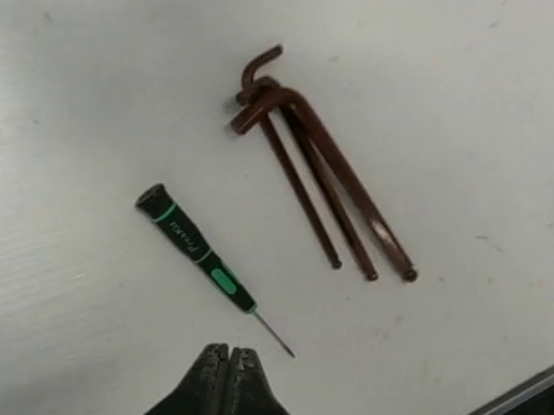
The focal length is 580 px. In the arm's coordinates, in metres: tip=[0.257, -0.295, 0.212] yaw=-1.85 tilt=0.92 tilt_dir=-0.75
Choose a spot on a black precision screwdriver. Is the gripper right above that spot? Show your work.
Black precision screwdriver: pixel (197, 251)
Where the gripper would land: (61, 296)
Offset right in the picture ~ 0.073 m
Offset up in the picture ~ 0.023 m
Picture right, in the arm's axes = (cos(yaw), sin(yaw)) = (cos(-1.85), sin(-1.85)) = (-0.276, -0.961)
Picture up, in the arm's axes = (-sin(yaw), cos(yaw)) = (0.961, -0.276)
Move = offset right * picture right + offset up * picture up = 0.073 * (-0.276, -0.961) + 0.023 * (0.961, -0.276) = (0.002, -0.077) m
Goal = tip + move = (0.257, -0.295) + (0.002, -0.077) = (0.259, -0.372) m
Length of the move = sqrt(0.002**2 + (-0.077)**2) = 0.077 m
Lined up (within 0.02 m)? 0.077 >= 0.02, so no
